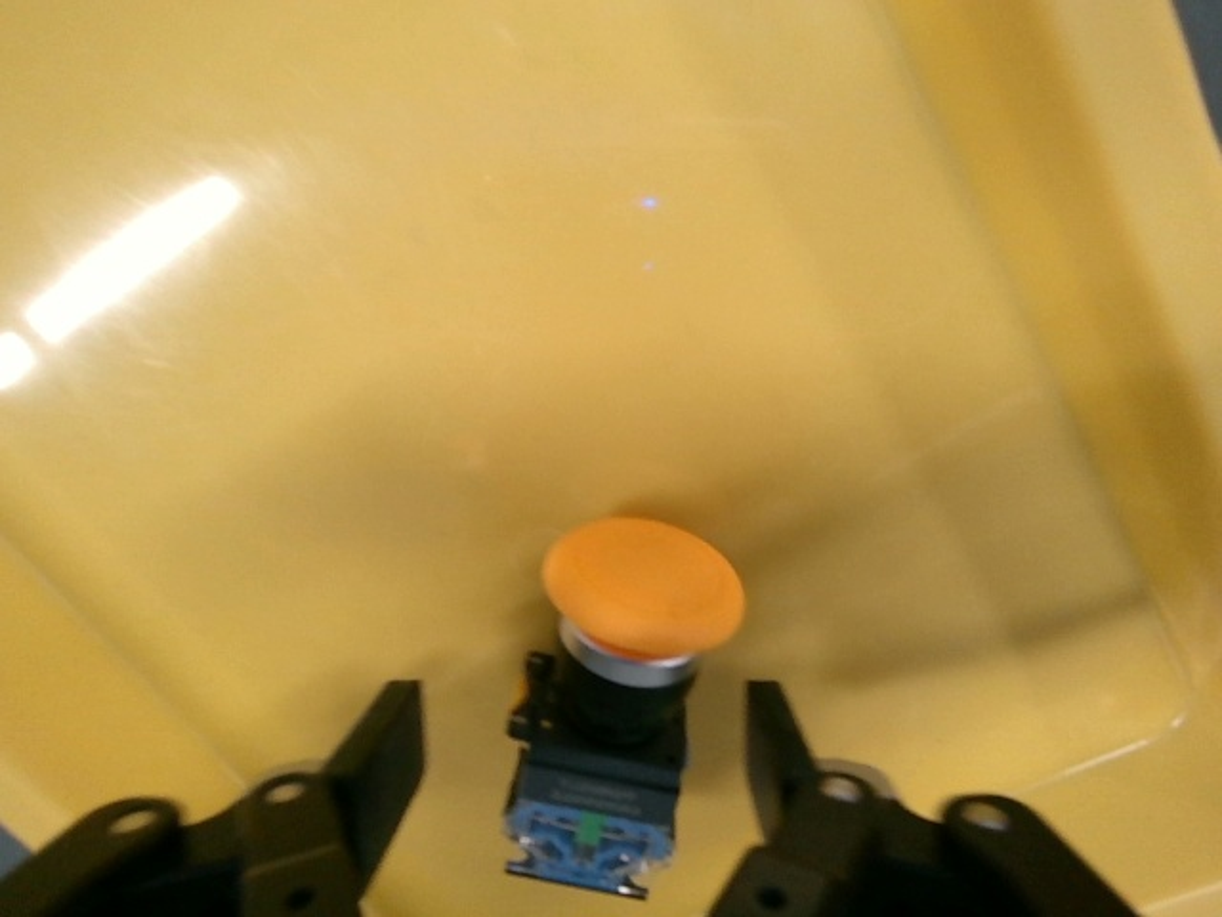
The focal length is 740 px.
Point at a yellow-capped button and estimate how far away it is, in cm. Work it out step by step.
Location: (646, 591)
Opposite edges: (547, 588), (741, 588)
Size in the image = 741 - 547 = 194 px
True size ~ 3.6 cm
Depth = focal length * true size / size in the image = 740 * 3.6 / 194 = 13.7 cm
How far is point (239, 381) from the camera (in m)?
0.152
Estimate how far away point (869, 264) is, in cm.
13.8
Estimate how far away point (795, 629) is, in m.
0.167
